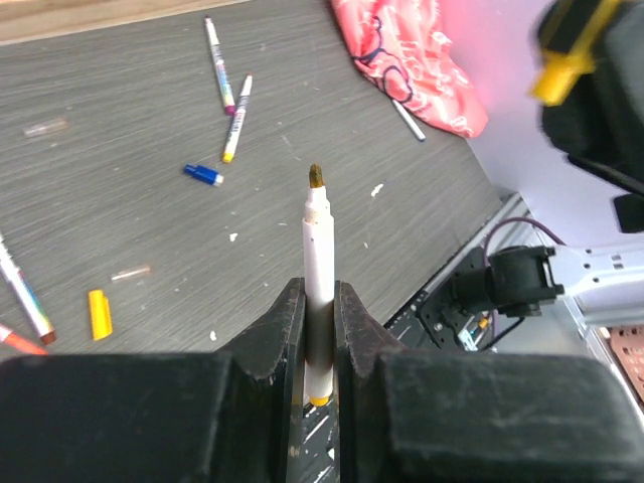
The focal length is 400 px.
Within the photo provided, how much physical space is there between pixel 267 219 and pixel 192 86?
0.577 feet

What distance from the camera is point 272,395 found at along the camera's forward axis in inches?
2.42

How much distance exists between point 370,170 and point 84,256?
38.0cm

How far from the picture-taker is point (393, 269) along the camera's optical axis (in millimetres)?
546

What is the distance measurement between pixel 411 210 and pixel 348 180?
0.385 feet

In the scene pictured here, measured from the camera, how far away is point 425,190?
24.81 inches

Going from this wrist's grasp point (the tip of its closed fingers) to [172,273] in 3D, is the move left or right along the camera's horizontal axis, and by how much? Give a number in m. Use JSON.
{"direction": "left", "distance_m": 0.143}

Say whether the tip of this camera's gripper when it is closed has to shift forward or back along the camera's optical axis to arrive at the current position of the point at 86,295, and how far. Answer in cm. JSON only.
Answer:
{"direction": "forward", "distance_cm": 18.7}

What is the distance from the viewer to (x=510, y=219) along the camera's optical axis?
2.348 ft

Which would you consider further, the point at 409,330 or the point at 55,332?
the point at 409,330

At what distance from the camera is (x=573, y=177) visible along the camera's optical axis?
0.71m

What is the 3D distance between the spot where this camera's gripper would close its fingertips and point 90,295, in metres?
0.27

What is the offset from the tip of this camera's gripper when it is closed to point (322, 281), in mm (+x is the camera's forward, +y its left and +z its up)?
(-32, -2, 6)

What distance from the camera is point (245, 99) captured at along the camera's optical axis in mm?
478

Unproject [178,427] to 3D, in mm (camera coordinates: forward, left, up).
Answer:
(33, 12, -16)

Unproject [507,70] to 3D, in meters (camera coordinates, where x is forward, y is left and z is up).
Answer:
(0.697, -0.331, 0.307)

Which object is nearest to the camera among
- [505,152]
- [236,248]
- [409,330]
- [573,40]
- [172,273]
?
[573,40]

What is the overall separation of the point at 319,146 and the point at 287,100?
0.07m

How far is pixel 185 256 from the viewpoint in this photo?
1.292 feet

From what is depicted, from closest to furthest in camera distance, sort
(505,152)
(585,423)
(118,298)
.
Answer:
(585,423)
(118,298)
(505,152)

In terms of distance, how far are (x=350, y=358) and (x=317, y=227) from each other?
0.04 metres

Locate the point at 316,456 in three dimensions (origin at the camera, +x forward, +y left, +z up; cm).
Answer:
(41.0, 0.6, -22.4)

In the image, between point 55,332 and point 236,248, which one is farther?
point 236,248

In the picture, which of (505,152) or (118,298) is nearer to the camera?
(118,298)

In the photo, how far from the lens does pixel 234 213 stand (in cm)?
43.6

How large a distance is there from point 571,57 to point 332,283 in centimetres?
9.5

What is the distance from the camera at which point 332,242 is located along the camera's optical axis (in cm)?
11.3
